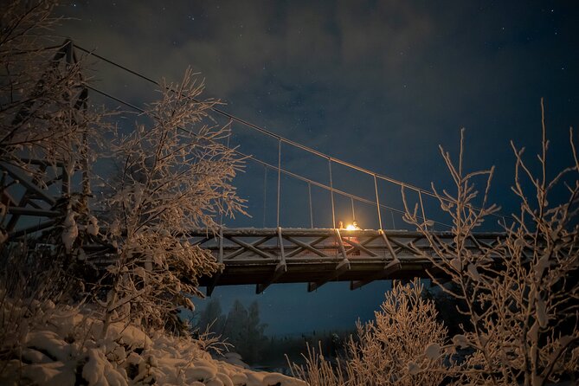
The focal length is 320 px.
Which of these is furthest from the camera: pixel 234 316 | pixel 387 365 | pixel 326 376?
pixel 234 316

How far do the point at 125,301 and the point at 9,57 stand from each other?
10.1 ft

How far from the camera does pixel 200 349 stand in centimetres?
552

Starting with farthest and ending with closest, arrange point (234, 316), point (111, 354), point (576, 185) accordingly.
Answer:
point (234, 316) > point (111, 354) > point (576, 185)

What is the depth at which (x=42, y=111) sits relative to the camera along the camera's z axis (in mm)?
3951

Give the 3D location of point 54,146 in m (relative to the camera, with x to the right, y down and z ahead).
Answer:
(-3.15, -0.62, 4.26)

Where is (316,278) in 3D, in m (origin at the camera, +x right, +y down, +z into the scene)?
(0.88, 2.79, 10.40)

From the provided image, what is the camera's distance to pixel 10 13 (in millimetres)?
3402

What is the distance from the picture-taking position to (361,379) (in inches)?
185

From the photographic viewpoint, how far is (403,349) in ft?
25.8

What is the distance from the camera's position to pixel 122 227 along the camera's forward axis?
4.08m

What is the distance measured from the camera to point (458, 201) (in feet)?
9.08

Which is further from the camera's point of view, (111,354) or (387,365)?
(387,365)

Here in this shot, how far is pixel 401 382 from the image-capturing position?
17.0 feet

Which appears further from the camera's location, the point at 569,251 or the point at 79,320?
the point at 79,320

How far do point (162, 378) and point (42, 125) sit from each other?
3.52 metres

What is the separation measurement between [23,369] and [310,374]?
3.22 metres

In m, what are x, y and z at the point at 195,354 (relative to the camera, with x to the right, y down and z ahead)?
(-1.41, 2.40, 4.73)

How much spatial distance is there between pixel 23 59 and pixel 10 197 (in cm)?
547

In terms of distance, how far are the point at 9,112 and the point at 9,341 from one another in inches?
93.2

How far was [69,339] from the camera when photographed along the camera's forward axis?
3.63m

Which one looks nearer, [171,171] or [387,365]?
[171,171]

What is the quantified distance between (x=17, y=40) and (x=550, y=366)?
6125mm
